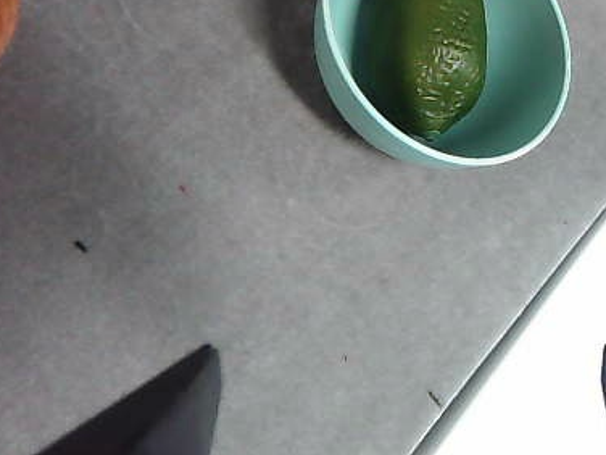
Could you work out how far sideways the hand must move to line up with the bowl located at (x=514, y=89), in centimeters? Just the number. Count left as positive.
-4.8
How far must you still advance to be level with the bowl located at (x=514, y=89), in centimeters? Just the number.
24.1
